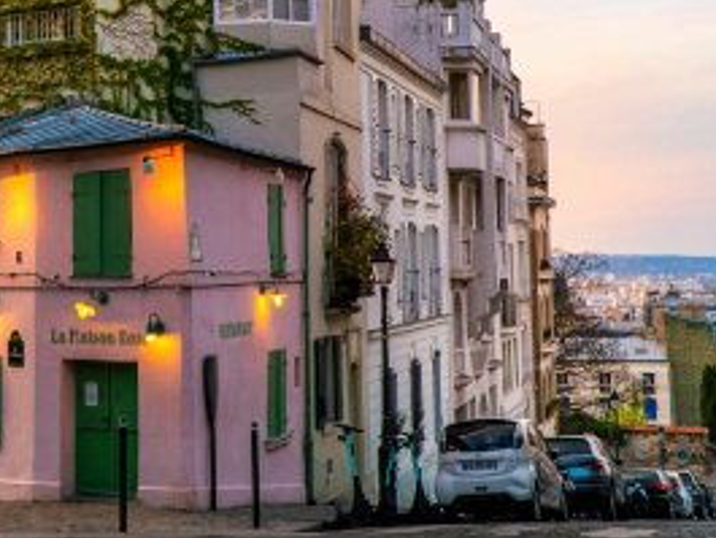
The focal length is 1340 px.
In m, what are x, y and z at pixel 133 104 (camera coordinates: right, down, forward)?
(-3.76, -2.79, 22.37)

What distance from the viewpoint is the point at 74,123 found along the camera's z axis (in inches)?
806

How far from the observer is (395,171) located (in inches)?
1095

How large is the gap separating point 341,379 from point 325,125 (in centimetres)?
439

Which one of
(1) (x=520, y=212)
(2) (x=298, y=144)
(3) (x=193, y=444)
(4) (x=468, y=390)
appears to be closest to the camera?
(3) (x=193, y=444)

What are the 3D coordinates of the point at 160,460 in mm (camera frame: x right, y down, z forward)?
(-2721, 2668, 18436)

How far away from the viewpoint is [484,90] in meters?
36.8

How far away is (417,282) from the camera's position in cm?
2964

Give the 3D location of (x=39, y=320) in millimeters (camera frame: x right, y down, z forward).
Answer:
(-4528, 734, 18728)

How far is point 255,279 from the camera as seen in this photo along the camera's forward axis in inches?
787

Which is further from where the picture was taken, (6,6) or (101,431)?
(6,6)

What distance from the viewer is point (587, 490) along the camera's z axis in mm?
21840

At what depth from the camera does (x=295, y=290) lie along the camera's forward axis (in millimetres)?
21389

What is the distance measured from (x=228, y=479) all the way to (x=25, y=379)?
3.23 meters

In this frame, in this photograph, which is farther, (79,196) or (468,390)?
(468,390)

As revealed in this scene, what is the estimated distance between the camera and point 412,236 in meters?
29.4

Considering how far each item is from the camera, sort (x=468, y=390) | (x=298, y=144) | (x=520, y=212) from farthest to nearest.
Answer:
(x=520, y=212) → (x=468, y=390) → (x=298, y=144)

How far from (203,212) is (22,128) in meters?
4.10

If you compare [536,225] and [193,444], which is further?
[536,225]

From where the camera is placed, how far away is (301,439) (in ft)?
68.7

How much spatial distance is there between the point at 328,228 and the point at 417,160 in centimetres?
757

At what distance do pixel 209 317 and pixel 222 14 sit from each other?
6293 mm

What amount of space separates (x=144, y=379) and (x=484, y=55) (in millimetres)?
20318
